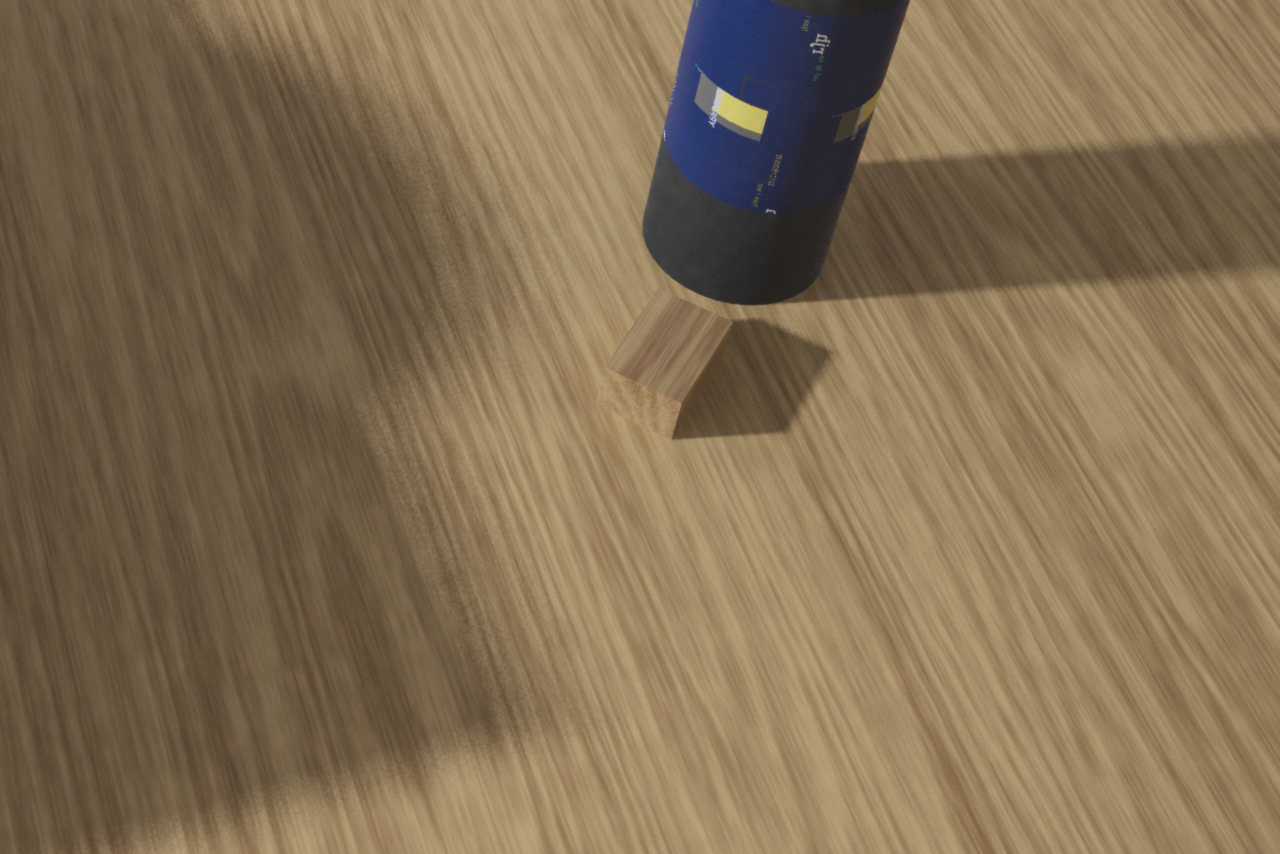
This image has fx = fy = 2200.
Next: pixel [668, 341] or pixel [1205, 184], which is closer to the camera? -> pixel [668, 341]
Estimate depth: pixel [807, 46]. Measure in cm. A rough figure will do. Write numbers in words. -> sixty-one centimetres
Measure pixel [690, 348] to pixel [650, 303], straight line. Measure in cm. A rough figure will do. Write numbers in words. -> two centimetres
